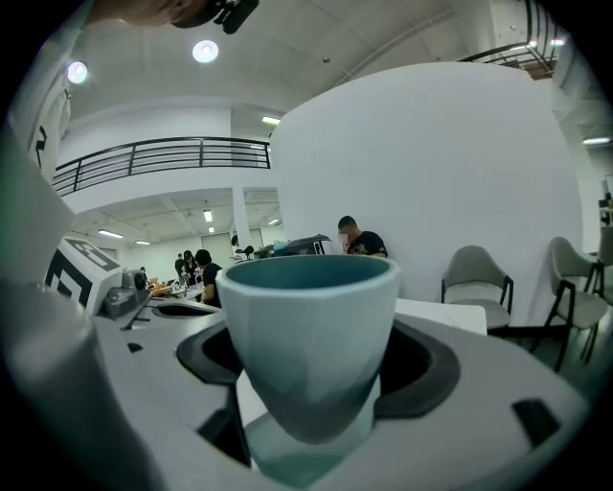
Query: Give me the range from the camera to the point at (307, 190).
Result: 2.2 meters
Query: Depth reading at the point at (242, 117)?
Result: 3.8 meters
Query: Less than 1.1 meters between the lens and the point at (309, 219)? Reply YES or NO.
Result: NO
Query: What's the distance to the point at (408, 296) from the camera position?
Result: 1.2 meters
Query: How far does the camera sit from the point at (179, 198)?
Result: 2.4 meters
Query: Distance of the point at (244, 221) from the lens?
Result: 2.7 meters
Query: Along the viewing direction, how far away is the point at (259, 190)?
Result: 3.0 meters
